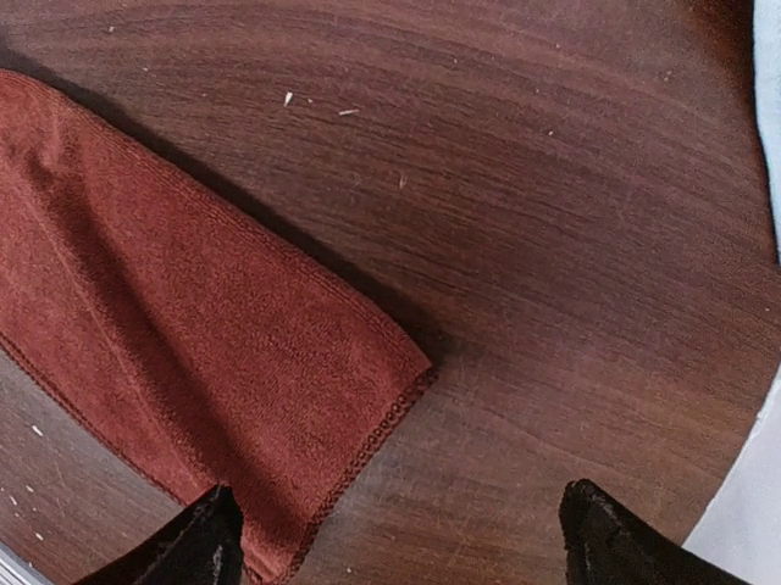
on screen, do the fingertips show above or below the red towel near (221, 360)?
below
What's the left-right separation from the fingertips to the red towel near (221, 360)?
left by 7.0 centimeters
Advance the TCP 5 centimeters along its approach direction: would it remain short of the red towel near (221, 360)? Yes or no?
yes
